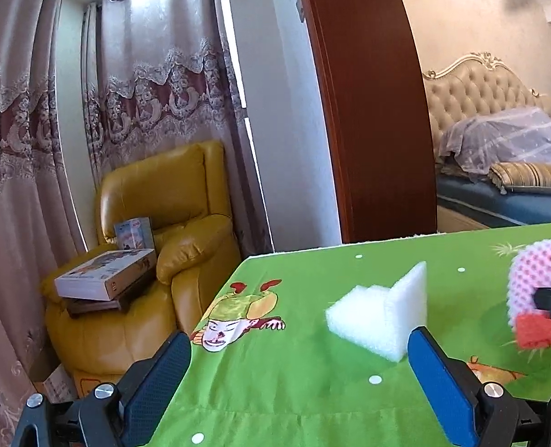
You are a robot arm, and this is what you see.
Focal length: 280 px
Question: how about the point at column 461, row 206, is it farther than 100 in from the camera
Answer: Nope.

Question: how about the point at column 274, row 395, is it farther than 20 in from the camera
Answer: Nope.

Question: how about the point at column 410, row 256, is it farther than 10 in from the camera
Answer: Yep.

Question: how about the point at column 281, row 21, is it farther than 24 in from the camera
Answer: Yep.

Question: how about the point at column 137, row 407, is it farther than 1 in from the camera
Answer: Yep.

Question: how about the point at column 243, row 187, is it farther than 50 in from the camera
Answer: Yep.

